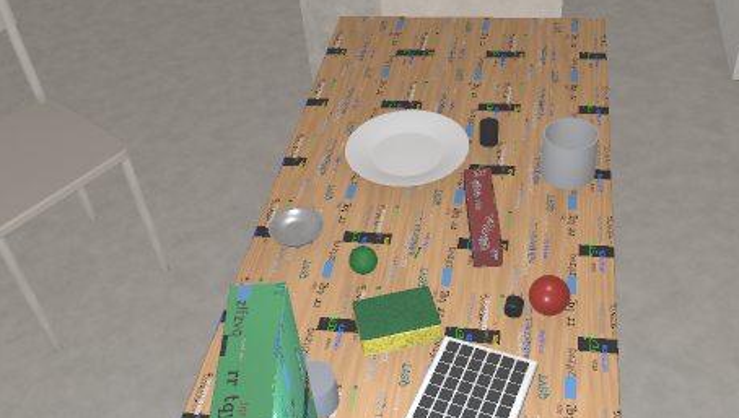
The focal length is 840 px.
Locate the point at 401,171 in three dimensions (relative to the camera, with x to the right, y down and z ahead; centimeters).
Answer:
(5.4, -6.3, 142.5)

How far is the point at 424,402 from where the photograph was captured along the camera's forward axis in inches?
41.58

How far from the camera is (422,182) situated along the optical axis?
137.3cm

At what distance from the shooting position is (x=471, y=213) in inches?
50.41

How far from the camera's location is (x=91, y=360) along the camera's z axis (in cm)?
229.2

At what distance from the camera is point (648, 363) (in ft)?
6.939

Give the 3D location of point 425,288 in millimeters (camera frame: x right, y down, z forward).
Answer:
(79, 111, 1171)

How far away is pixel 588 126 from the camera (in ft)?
4.461

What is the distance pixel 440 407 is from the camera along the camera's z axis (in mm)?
1048

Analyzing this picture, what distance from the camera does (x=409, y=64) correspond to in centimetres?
168.0

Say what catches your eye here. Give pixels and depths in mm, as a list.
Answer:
- plate (407, 148): 1471 mm
- mug (564, 161): 1326 mm
- box (482, 218): 1270 mm

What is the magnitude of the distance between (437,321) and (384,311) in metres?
0.074
